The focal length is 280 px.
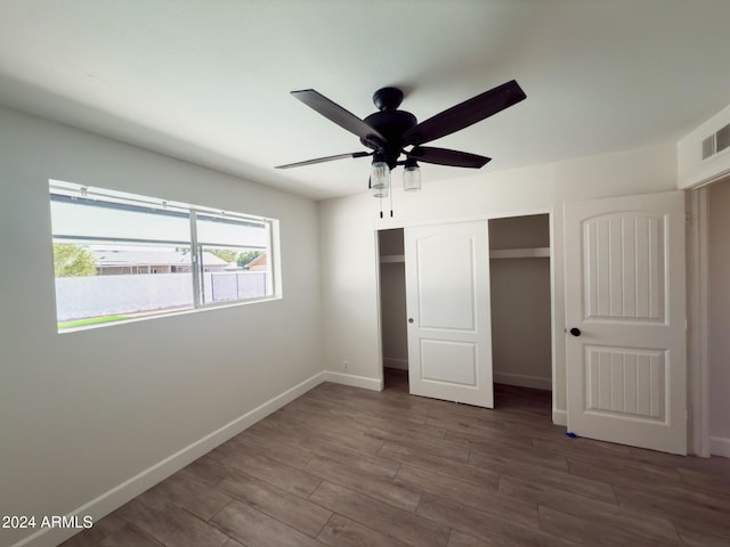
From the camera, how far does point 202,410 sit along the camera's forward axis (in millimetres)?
2414

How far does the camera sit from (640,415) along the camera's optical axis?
7.52ft

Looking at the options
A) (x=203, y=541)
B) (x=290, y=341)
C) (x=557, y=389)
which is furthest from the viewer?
(x=290, y=341)

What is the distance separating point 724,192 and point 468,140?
2029 mm

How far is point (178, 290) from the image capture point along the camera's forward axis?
2.38m

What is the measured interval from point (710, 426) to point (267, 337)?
153 inches

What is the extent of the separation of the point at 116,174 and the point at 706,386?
4.65m

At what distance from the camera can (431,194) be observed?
123 inches

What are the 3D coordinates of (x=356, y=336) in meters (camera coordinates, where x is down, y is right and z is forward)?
(0.83, -0.11, 3.67)

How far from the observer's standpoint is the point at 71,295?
71.0 inches

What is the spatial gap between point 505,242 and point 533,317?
995 millimetres

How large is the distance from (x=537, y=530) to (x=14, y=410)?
2.98m

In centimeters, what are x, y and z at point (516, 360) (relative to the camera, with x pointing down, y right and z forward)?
(112, 194, 359)

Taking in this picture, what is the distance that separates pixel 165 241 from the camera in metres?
2.31

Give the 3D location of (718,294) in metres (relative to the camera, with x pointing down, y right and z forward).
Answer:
(0.16, 2.76, 2.18)

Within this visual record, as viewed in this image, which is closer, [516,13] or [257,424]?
[516,13]

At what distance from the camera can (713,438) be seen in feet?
7.14

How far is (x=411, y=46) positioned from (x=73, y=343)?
2485 mm

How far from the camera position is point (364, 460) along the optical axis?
7.34 ft

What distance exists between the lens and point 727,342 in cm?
217

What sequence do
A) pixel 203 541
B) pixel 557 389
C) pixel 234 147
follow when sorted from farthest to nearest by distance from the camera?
pixel 557 389 → pixel 234 147 → pixel 203 541

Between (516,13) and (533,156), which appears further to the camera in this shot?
(533,156)
